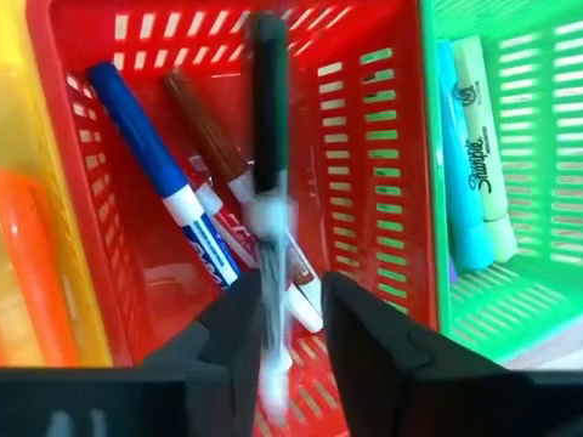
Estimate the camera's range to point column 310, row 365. roughly 169 mm
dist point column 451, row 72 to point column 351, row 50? roughly 58 mm
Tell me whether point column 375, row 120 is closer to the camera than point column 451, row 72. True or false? true
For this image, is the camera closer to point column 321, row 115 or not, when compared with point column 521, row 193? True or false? true
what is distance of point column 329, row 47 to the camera roughly 154 mm
